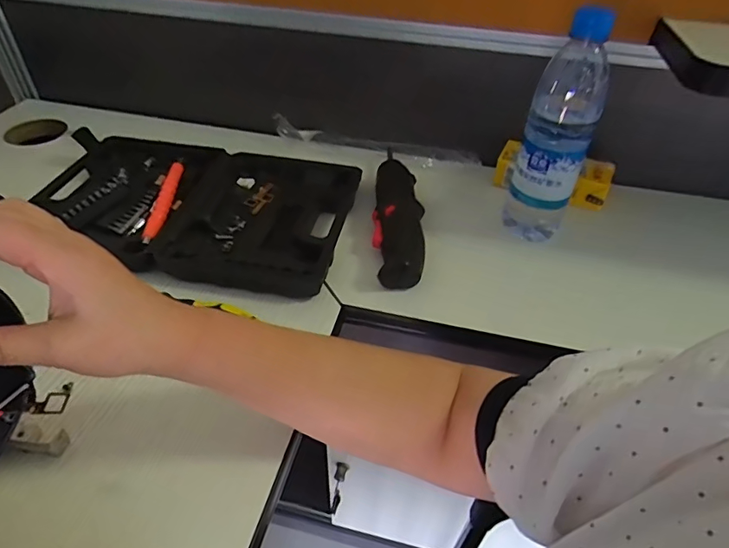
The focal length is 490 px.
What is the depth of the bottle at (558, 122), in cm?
47.3
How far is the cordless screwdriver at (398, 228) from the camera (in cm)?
52.3
